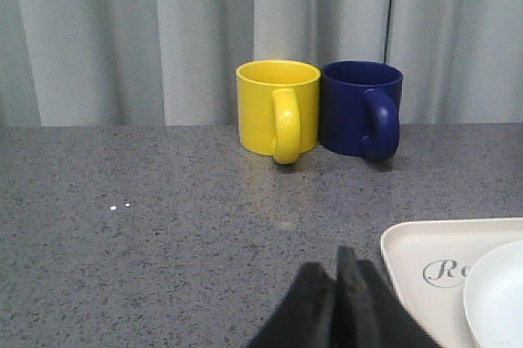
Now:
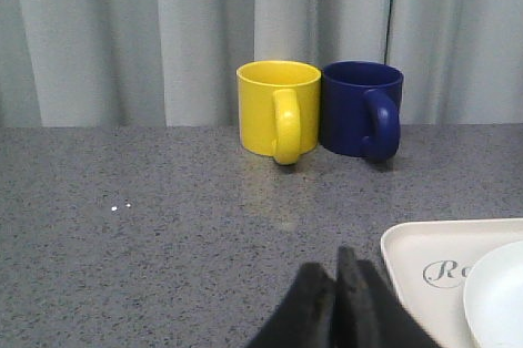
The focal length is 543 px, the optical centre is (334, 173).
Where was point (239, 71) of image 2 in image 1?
[238, 70]
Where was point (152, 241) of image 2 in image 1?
[151, 240]
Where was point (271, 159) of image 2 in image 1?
[270, 158]
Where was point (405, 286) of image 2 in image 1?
[405, 286]
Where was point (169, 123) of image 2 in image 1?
[168, 123]
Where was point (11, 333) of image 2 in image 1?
[10, 332]
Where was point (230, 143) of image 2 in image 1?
[229, 142]
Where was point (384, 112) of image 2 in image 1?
[384, 111]
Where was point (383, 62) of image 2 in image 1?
[383, 62]
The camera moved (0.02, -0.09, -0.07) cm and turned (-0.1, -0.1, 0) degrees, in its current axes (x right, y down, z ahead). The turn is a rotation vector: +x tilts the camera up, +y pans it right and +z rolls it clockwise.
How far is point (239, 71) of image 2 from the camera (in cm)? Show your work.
Match in image 1: (238, 70)
Lens distortion: small
Corrected for the turn = (238, 70) rotated by (0.1, 0.1, 0) degrees = (239, 69)
Parallax in y = 69 − 71 = -2 px, too small to triangulate
Depth by eye ≈ 58.2 cm
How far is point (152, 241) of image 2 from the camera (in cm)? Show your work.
Match in image 1: (151, 240)
Lens distortion: small
Corrected for the turn = (151, 240) rotated by (0.1, 0.1, 0) degrees = (152, 239)
Parallax in y = 239 − 241 = -2 px, too small to triangulate
Depth by eye ≈ 43.5 cm
